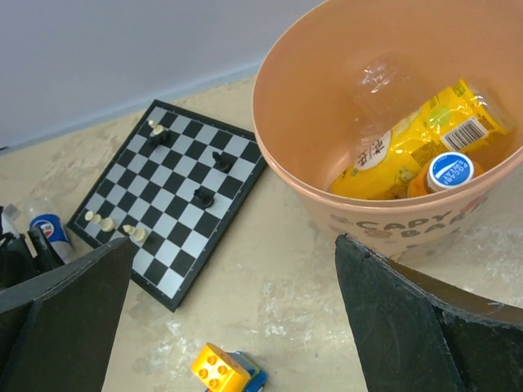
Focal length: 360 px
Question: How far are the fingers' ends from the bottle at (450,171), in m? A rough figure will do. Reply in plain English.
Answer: From the fingertips, the distance to the bottle at (450,171) comes to 0.20 m.

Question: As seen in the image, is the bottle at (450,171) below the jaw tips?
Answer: No.

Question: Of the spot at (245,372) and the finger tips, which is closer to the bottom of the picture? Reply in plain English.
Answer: The spot at (245,372) is nearer the bottom of the picture than the finger tips.

